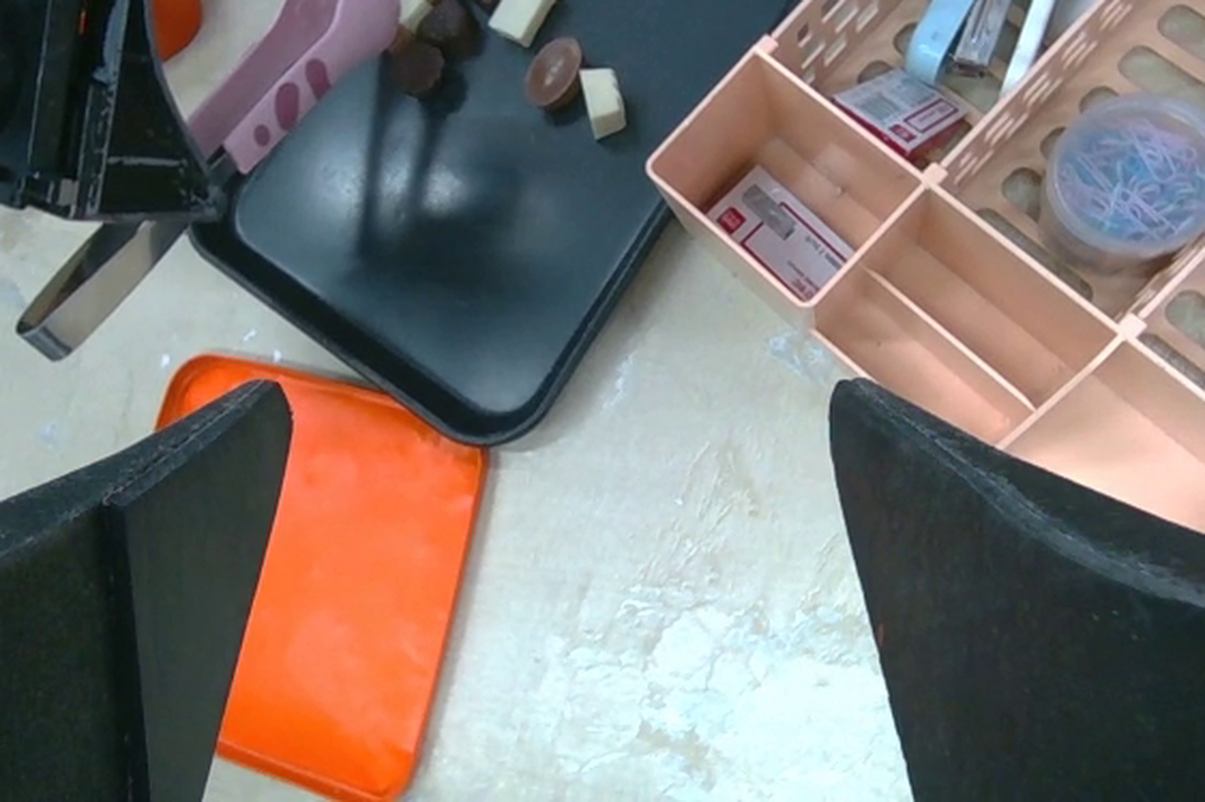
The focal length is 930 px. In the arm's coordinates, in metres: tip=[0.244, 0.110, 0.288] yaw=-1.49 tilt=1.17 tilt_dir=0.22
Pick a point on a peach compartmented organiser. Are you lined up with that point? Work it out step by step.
Peach compartmented organiser: at (927, 288)
Going straight down, the gripper lands at: (755, 488)
Offset right in the picture: about 0.078 m
Offset up in the picture: about 0.081 m
Picture right, in the arm's axes = (cos(yaw), sin(yaw)) = (cos(-1.49), sin(-1.49)) = (0.081, -0.997)
Picture up, in the arm's axes = (-sin(yaw), cos(yaw)) = (0.997, 0.081)
Move = offset right * picture right + offset up * picture up = 0.078 * (0.081, -0.997) + 0.081 * (0.997, 0.081) = (0.087, -0.071) m
Goal = tip + move = (0.244, 0.110) + (0.087, -0.071) = (0.331, 0.039) m
Distance to move = sqrt(0.087^2 + (-0.071)^2) = 0.112 m
Lined up (within 0.02 m)? 0.112 >= 0.02, so no
